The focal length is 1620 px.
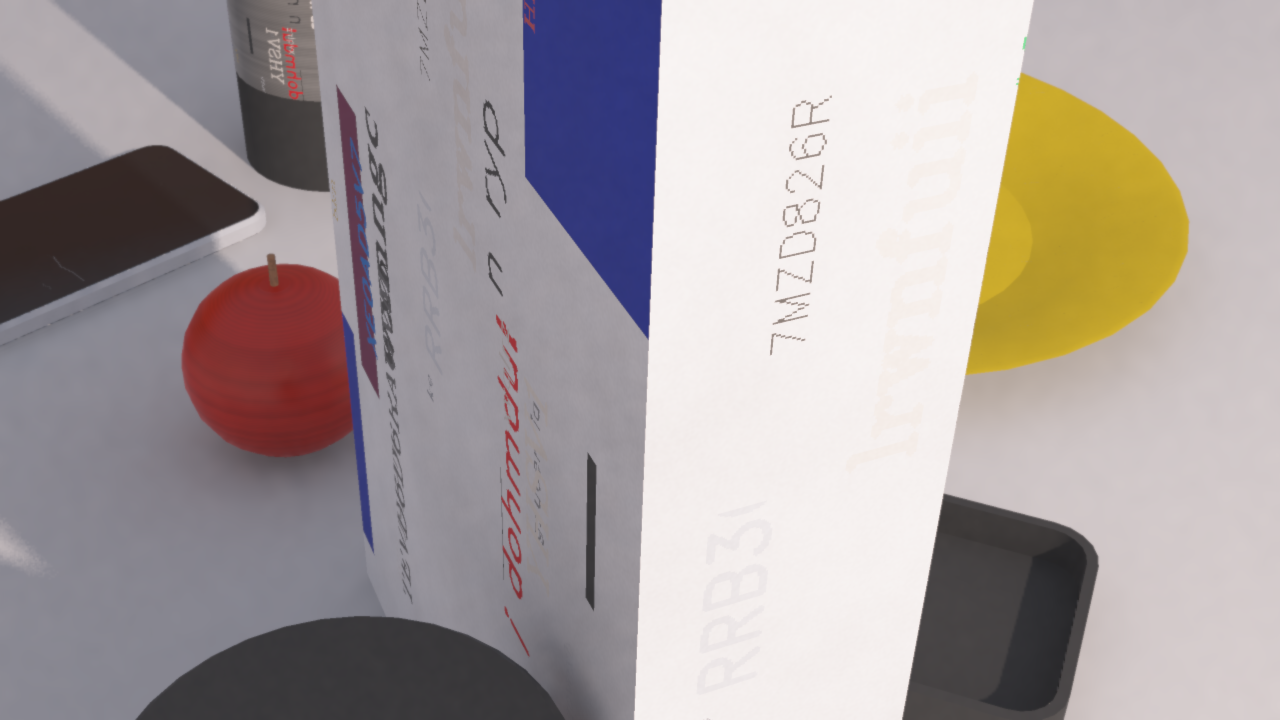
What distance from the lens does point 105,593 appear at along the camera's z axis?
1.509 ft

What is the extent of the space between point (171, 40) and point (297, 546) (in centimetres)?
35.7

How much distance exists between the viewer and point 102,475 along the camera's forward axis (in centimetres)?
50.1

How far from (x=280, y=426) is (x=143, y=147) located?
0.720 feet

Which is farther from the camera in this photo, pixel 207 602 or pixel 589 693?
pixel 207 602

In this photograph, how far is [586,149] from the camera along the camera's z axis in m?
0.219

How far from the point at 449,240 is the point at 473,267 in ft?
0.045

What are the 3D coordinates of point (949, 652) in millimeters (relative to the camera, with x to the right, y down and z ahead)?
(85, 81, 447)

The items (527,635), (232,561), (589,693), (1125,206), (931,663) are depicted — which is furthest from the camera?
(1125,206)

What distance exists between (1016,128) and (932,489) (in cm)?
45.0

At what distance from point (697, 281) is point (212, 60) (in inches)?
22.56

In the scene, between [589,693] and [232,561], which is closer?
[589,693]

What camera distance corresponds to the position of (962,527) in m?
0.482

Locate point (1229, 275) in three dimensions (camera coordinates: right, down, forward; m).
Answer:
(0.222, -0.032, 0.612)

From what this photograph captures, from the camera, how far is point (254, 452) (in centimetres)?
49.5

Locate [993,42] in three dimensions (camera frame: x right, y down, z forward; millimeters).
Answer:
(46, -41, 209)

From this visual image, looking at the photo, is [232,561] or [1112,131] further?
[1112,131]

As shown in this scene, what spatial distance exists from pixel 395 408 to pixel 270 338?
0.365ft

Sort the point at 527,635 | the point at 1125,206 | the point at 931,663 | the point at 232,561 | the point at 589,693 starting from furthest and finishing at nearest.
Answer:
1. the point at 1125,206
2. the point at 232,561
3. the point at 931,663
4. the point at 527,635
5. the point at 589,693

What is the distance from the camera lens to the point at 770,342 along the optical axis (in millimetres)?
223

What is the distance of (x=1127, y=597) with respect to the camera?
0.470m

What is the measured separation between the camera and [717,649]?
0.839 feet

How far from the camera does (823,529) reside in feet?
0.820
